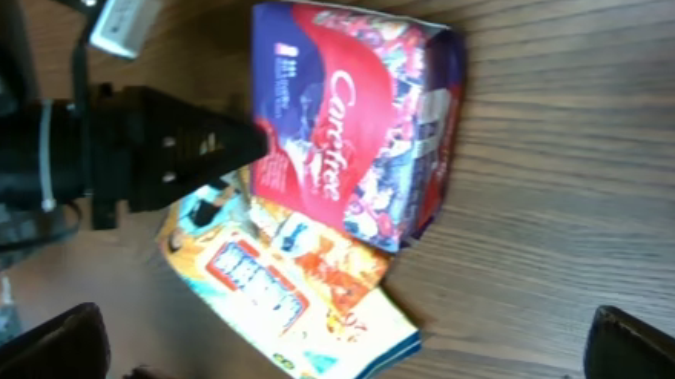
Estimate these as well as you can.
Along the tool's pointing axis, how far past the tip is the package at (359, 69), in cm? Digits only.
17.8
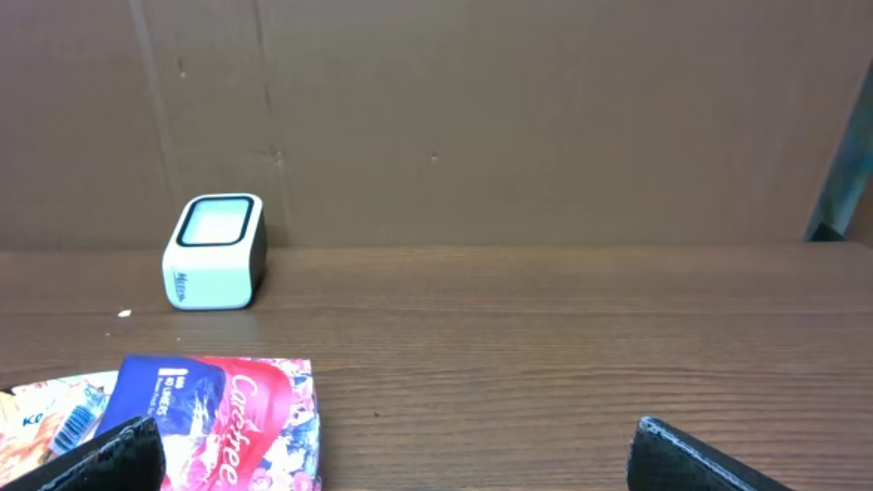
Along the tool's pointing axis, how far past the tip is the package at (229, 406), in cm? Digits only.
14.2
